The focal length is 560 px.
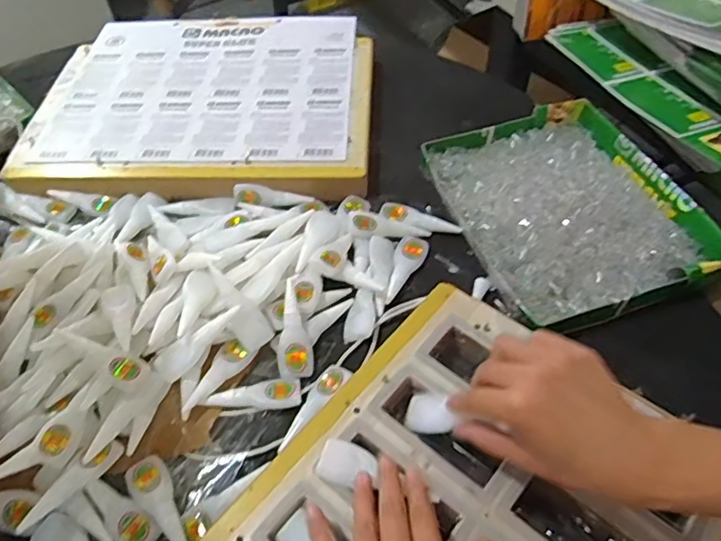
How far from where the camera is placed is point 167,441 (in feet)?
1.478

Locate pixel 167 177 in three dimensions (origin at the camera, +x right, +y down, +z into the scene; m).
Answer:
(-0.215, -0.103, 0.610)

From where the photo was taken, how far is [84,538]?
40.1cm

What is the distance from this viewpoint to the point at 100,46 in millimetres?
758

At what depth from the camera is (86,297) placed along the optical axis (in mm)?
495

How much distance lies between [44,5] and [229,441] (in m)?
2.277

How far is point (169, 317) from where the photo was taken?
0.492m

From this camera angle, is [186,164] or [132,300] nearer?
[132,300]

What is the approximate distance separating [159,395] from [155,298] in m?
0.095

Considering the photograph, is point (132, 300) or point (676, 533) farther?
point (132, 300)

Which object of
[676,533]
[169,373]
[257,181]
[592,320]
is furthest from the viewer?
[257,181]

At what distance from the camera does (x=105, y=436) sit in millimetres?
430

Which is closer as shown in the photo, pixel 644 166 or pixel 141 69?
pixel 644 166

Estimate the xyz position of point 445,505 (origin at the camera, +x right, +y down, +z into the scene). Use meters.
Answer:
(0.058, 0.163, 0.393)

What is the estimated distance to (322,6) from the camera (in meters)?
2.459

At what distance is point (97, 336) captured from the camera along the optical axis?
47.0cm

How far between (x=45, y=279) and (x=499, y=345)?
41.5 centimetres

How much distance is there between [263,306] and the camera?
512mm

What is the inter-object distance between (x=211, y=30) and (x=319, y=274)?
1.528ft

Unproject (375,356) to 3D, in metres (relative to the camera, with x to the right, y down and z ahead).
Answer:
(0.012, 0.072, 0.468)

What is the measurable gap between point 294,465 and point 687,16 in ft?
1.886

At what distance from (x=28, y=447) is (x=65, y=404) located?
0.147 feet

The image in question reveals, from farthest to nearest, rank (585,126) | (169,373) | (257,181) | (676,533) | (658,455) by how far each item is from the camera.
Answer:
(585,126), (257,181), (169,373), (676,533), (658,455)
